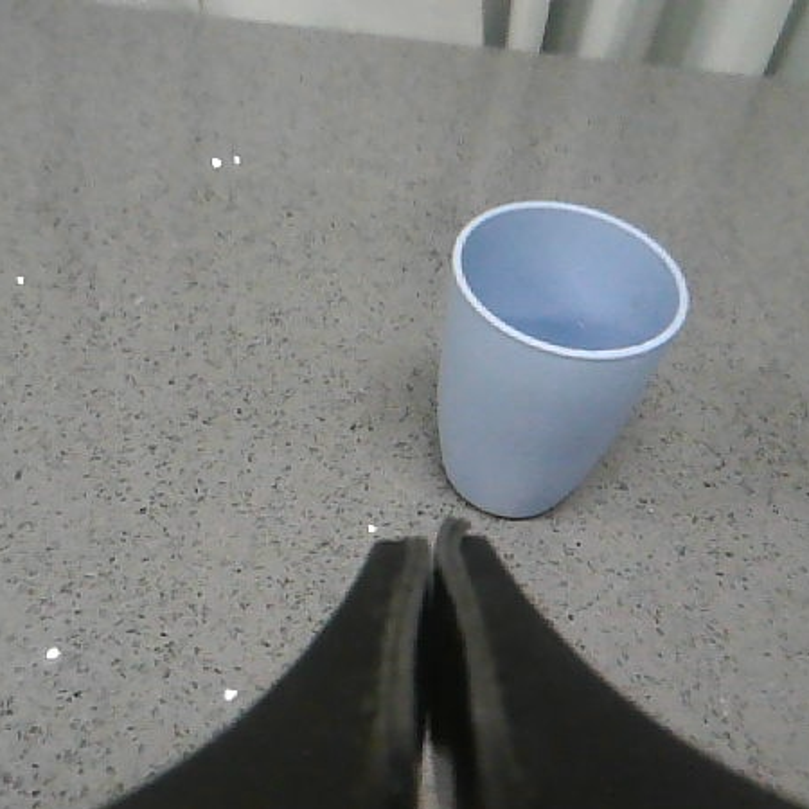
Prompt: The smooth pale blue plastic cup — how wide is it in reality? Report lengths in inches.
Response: My estimate is 2.8 inches.

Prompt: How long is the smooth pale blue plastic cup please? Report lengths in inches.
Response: Probably 4.6 inches.

